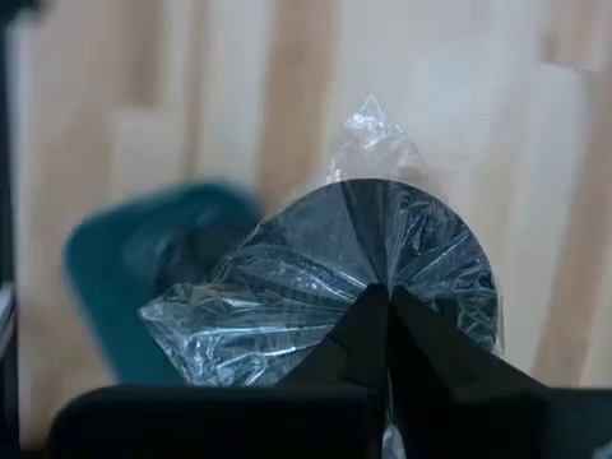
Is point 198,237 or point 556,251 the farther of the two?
point 556,251

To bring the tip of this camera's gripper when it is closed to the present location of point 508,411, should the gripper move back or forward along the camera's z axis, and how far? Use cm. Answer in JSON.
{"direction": "back", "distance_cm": 6.7}

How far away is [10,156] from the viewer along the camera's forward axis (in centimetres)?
26.2

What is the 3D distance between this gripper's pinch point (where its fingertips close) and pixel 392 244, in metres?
0.016

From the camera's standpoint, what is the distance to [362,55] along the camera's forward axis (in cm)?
25.8

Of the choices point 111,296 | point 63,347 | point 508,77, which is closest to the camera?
point 111,296

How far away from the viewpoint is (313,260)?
11.5 cm

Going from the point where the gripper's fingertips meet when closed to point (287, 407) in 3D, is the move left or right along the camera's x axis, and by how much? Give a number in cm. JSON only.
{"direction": "left", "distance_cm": 2.2}

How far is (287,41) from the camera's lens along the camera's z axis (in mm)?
255

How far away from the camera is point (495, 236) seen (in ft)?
0.924

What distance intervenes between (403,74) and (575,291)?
20.3 cm

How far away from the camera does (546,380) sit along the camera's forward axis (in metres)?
0.304

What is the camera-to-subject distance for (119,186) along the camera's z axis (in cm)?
26.8

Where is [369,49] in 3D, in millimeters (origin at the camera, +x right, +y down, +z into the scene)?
(40, -113, 257)

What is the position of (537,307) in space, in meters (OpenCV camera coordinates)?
(0.172, 0.058, 0.293)

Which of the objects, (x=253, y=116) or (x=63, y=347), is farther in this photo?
(x=63, y=347)

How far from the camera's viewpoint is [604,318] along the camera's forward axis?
0.971ft

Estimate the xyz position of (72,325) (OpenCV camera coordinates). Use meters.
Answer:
(-0.151, 0.063, 0.284)

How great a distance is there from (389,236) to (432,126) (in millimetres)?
179

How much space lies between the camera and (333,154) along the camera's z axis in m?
0.268

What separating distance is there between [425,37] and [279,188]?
0.436 feet

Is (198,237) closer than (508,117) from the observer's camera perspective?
Yes

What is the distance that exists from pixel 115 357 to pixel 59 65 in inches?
6.69

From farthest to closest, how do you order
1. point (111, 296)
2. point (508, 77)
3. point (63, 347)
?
point (63, 347) > point (508, 77) > point (111, 296)

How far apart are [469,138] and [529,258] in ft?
0.322

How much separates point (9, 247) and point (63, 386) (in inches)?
3.86

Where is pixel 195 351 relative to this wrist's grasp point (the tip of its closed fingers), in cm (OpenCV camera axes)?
(-5.1, 1.4, 1.0)
